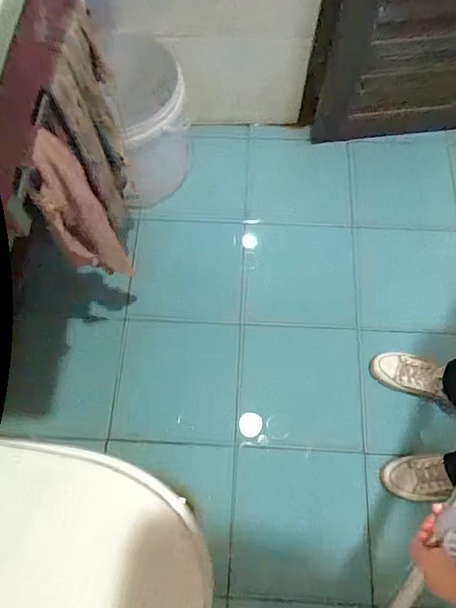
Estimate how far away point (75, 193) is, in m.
0.700
